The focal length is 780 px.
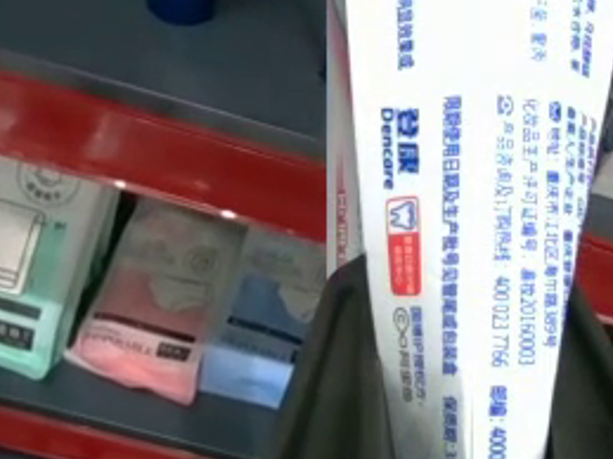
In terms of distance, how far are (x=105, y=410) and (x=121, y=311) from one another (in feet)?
0.296

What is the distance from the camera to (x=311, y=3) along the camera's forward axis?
421 mm

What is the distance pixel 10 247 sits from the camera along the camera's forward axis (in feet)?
2.291

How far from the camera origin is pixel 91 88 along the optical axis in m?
0.358

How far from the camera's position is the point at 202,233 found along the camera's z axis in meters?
0.797

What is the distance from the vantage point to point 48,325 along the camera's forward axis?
2.274 feet

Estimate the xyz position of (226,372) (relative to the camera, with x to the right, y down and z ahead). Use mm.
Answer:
(-76, 132, 705)

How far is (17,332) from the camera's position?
2.276 feet

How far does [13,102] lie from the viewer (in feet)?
1.182

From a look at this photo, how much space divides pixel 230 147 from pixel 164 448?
0.425 metres

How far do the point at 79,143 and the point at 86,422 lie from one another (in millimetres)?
405

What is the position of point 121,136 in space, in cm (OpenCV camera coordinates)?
(-8.2, -4.0, 35.8)

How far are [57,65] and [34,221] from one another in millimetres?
372

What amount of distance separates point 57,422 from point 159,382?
0.094m

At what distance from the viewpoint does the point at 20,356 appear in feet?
2.278

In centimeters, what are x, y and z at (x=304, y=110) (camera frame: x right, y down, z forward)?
(-0.2, -5.4, 36.9)

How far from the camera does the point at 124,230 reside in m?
0.778
